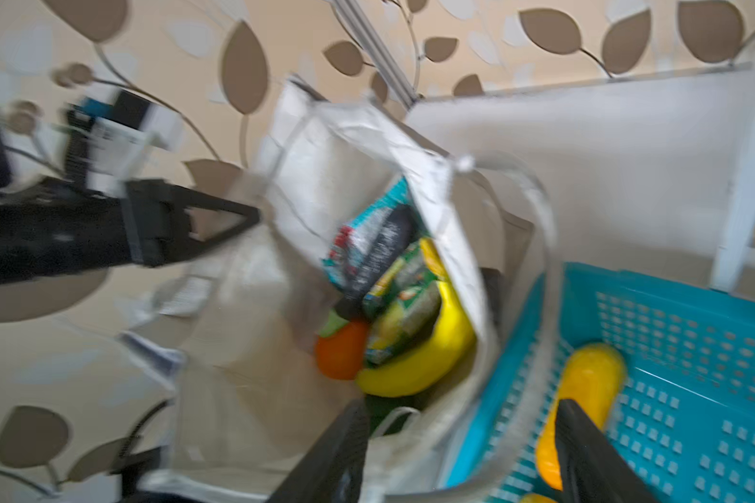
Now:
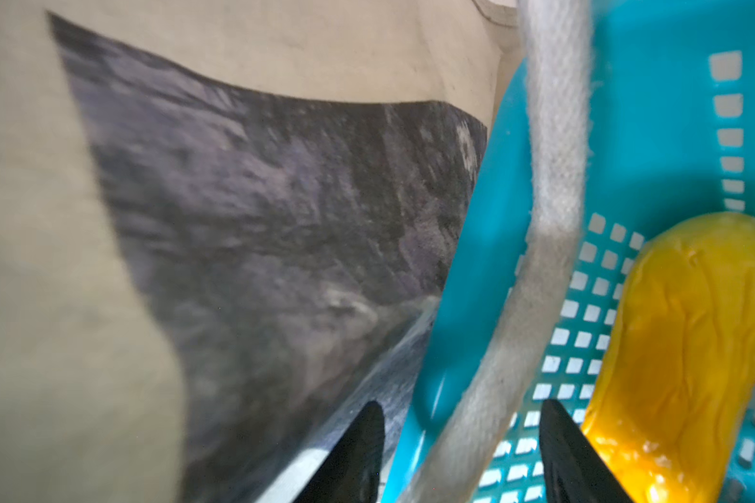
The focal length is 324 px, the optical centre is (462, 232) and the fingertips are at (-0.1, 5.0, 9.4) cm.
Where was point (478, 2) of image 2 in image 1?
[503, 215]
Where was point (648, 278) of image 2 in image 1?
[573, 363]
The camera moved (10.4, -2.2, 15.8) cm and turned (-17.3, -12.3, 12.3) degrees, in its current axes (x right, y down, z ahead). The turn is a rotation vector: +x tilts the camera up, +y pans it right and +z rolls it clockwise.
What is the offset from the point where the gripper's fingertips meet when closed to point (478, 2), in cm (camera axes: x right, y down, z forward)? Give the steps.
Same point in image 1: (503, 215)
Lens distortion: small, but non-square pixels can throw off triangulation
Estimated depth: about 21.2 cm
Right of the camera: about 1.0 cm
Down from the camera: about -14.2 cm
From the fingertips = (right, down, depth) - fingertips = (1.0, -14.2, 21.2) - (-0.1, 5.0, 9.4) = (1.1, -19.2, 11.8) cm
Between the fingers? no
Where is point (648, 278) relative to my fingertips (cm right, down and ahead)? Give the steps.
Same point in image 1: (573, 363)
Lens distortion: small, but non-square pixels can throw off triangulation
Estimated depth: about 11.7 cm
Right of the camera = (x - centre x) * depth / focal length = (648 - 462) * 11.7 / 324 = 6.7 cm
Down from the camera = (y - centre y) * depth / focal length = (278 - 232) * 11.7 / 324 = 1.7 cm
From the fingertips = (right, down, depth) - fingertips = (6.7, 1.7, 11.7) - (-0.1, 5.0, 9.4) = (6.8, -3.3, 2.3) cm
Between the fingers? no
